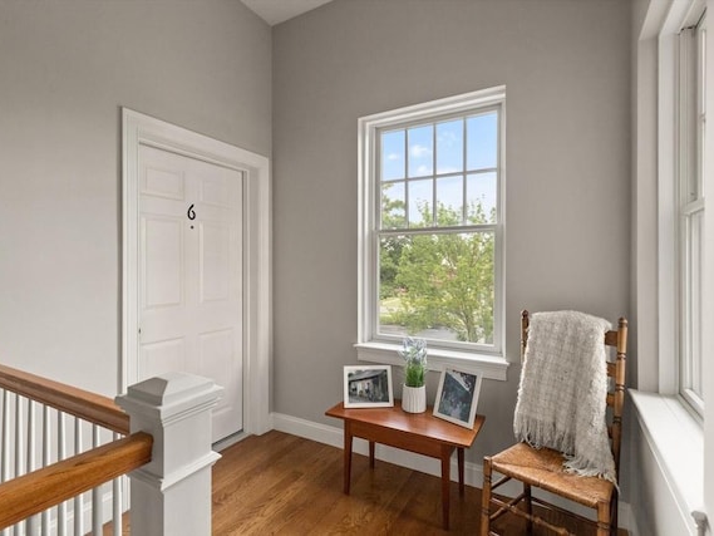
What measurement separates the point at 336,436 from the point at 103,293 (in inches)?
66.6

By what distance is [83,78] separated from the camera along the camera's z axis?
183 cm

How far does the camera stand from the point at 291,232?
285 centimetres

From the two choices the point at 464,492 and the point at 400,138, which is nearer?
the point at 464,492

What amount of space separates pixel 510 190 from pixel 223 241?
186cm

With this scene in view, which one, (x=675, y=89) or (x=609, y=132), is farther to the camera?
(x=609, y=132)

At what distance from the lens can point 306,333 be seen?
2802 millimetres

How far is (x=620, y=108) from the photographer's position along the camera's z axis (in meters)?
1.84

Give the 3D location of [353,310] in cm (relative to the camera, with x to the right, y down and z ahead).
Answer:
(-3, 29, 262)

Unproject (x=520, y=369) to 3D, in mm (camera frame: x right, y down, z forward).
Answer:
(873, 544, 2085)

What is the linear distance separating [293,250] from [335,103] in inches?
41.8

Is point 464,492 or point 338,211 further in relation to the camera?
point 338,211

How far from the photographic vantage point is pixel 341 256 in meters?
2.65

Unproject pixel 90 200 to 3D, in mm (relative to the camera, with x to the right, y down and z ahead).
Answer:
(-1276, -325, 1865)

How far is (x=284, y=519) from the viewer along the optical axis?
193 centimetres

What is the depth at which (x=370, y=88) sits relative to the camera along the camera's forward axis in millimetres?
2529

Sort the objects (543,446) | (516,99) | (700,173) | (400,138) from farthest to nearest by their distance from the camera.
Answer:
(400,138) → (516,99) → (543,446) → (700,173)

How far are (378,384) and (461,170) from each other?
139 centimetres

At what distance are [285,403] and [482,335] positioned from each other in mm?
1538

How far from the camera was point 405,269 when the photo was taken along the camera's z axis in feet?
8.31

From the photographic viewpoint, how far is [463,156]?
2.34 meters

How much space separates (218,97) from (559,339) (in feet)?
7.95

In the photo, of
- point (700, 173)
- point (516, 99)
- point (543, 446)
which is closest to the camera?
point (700, 173)
